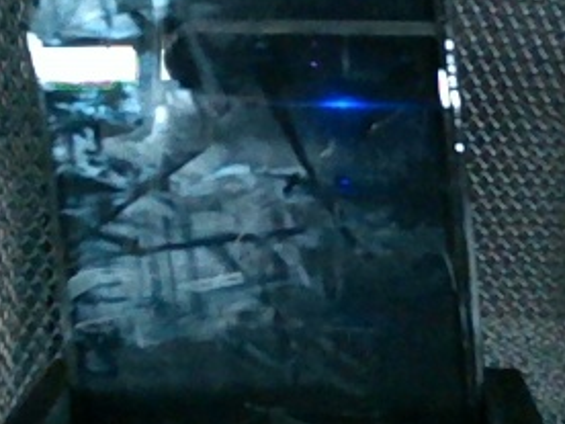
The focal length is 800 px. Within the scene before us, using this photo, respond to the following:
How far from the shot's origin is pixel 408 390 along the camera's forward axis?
0.151 meters

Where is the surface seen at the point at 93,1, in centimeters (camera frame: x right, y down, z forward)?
(-3.4, -3.8, 14.1)

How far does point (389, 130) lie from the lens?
0.143 m

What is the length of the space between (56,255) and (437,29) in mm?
81

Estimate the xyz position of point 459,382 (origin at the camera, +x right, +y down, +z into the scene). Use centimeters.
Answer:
(3.3, 3.1, 14.9)

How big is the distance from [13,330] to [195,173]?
3.02 inches

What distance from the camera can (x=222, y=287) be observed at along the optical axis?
15.1cm

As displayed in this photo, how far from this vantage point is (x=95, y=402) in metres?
0.155

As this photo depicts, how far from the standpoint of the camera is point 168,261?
0.151 metres

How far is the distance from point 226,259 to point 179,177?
0.69 inches

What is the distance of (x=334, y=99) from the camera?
5.64 inches

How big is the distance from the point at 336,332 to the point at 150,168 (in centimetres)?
4.6

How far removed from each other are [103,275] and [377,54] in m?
0.065

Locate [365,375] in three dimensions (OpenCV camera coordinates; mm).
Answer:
(16, 30, 151)

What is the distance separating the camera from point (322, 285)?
5.90 inches

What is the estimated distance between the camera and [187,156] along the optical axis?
0.147 m

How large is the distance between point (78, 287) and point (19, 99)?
5.1 cm

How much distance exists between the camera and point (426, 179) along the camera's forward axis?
144 millimetres
